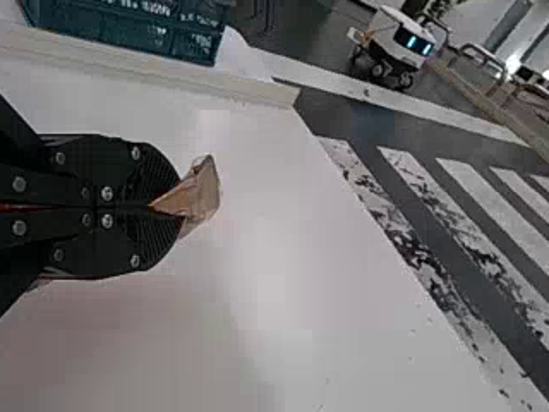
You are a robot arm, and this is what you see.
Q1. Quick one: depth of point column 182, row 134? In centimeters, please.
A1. Somewhere near 53.3 centimeters.

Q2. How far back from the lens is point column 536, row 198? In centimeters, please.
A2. That's 362.7 centimeters.

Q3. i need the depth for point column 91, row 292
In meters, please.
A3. Approximately 0.312 meters.

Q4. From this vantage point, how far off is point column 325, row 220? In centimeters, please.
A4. Roughly 51.3 centimeters.

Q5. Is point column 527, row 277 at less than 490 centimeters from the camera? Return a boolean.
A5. true

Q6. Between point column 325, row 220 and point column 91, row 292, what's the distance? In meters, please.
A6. Roughly 0.301 meters.

